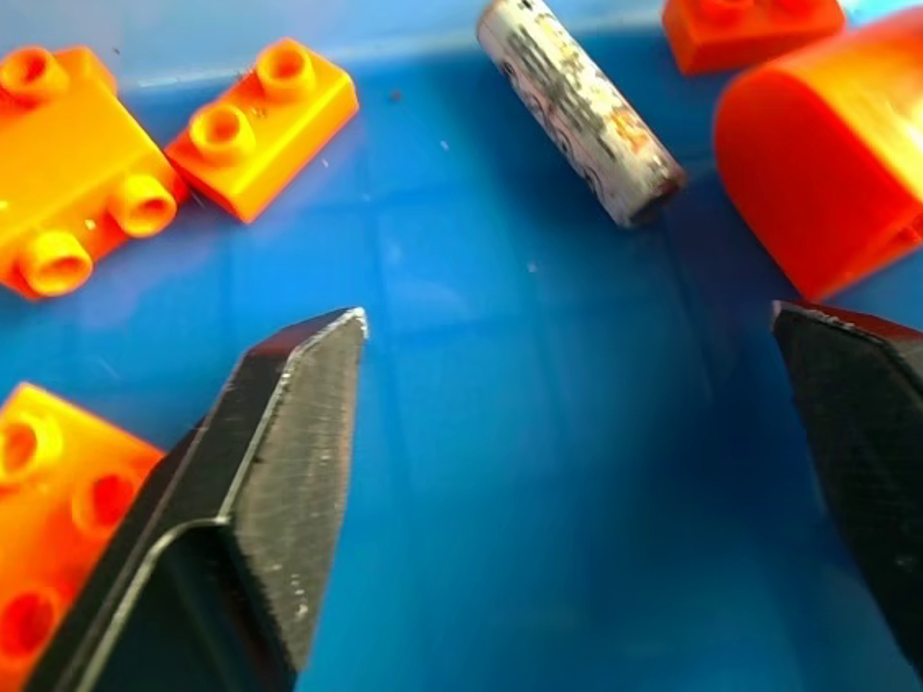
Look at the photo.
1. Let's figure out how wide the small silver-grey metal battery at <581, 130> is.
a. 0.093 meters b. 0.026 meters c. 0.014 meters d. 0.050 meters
c
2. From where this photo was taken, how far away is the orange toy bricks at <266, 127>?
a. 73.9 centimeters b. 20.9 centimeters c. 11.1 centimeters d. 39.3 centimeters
c
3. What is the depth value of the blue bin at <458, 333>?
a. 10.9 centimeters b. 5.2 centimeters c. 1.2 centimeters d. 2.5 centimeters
a
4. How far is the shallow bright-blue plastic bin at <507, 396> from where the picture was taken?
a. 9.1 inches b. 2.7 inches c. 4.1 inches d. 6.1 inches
c
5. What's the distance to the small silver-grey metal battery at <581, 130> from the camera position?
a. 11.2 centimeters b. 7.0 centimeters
a
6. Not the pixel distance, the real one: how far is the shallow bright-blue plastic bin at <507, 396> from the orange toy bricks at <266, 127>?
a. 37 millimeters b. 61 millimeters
b
